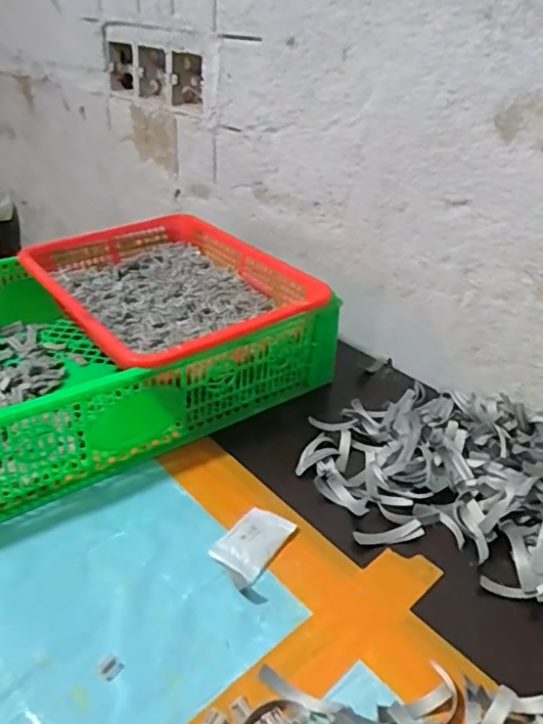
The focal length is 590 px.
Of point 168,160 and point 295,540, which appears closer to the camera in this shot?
point 295,540

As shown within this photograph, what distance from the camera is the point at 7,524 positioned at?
0.46 m

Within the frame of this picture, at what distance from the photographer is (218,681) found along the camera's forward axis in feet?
1.18

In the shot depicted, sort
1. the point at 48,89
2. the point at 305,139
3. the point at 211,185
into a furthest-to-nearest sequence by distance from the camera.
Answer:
the point at 48,89 → the point at 211,185 → the point at 305,139

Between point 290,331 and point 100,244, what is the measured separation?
279mm

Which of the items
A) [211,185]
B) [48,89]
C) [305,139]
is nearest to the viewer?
[305,139]

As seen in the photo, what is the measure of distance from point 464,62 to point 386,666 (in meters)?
0.49

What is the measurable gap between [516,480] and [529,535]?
0.143ft

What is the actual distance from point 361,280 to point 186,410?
10.68 inches

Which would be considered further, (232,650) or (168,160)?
(168,160)

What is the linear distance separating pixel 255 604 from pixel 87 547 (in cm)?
13.6

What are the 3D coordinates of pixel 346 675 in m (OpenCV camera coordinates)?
(0.047, 0.196, 0.369)

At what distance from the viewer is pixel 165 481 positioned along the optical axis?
50.4 centimetres

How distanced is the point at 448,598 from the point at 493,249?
12.50 inches

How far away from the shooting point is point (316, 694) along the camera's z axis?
0.36 meters

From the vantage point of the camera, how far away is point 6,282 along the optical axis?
0.65 meters

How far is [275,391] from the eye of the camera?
615 millimetres

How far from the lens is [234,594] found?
0.41 metres

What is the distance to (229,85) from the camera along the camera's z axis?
2.486 ft

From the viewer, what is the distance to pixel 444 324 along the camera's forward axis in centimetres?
62.4

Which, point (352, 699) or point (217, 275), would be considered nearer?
point (352, 699)

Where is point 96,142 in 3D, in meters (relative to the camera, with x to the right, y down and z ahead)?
(-0.316, -0.397, 1.062)

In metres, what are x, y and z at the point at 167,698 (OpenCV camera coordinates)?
(-0.062, 0.200, 0.349)
